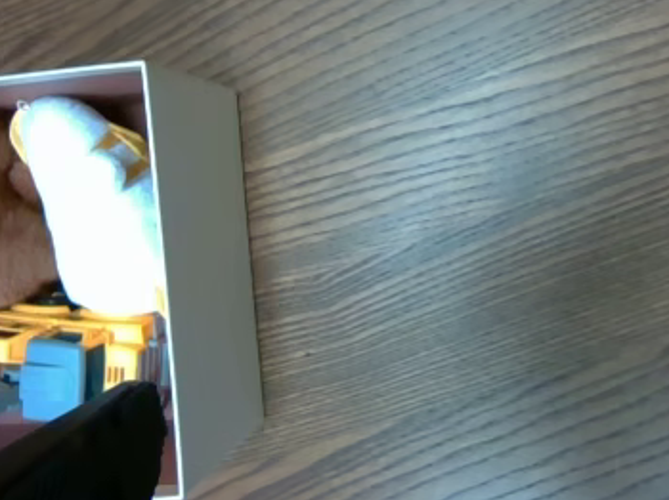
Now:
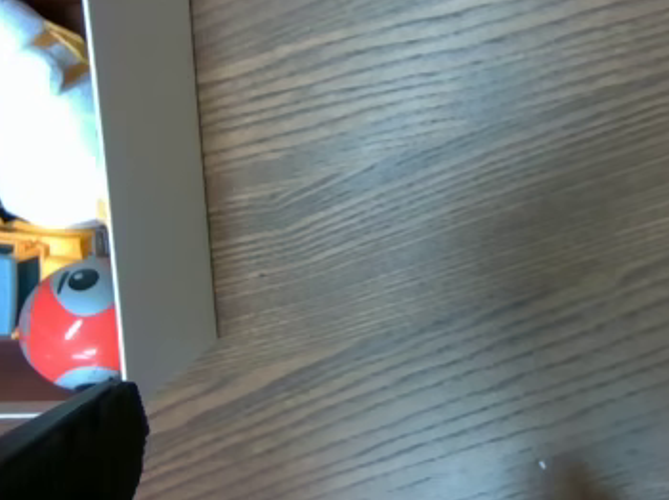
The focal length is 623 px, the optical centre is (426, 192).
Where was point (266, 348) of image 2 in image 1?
[313, 426]
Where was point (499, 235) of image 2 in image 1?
[538, 310]
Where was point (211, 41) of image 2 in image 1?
[257, 132]
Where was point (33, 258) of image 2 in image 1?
[99, 346]
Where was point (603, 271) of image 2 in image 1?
[643, 344]
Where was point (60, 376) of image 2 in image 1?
hidden
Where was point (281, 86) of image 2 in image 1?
[324, 172]
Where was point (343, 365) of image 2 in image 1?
[388, 442]
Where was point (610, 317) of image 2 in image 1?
[653, 390]
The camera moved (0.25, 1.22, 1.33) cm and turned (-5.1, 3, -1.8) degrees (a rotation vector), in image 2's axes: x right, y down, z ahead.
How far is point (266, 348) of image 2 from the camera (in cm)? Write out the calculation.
In image 1: (313, 426)
Lens distortion: small
With the camera's turn undone = (313, 426) rotated by (5.1, -3, 1.8) degrees = (276, 363)
Parallax in y = 363 - 348 = 15 px
Pixels from centre = 363 - 192 = 171 px
Depth = (focal length * move down - pixels from centre * move ahead) / parallax = (623 * 1.22 - 171 * 1.33) / 15 = (760.06 - 227.43) / 15 = 532.63 / 15 = 35.5 cm
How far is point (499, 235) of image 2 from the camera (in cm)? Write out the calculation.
In image 1: (538, 310)
Lens distortion: small
With the camera's turn undone = (538, 310) rotated by (5.1, -3, 1.8) degrees = (501, 256)
Parallax in y = 256 - 235 = 21 px
Pixels from centre = 256 - 192 = 64 px
Depth = (focal length * move down - pixels from centre * move ahead) / parallax = (623 * 1.22 - 64 * 1.33) / 21 = (760.06 - 85.12) / 21 = 674.94 / 21 = 32.1 cm
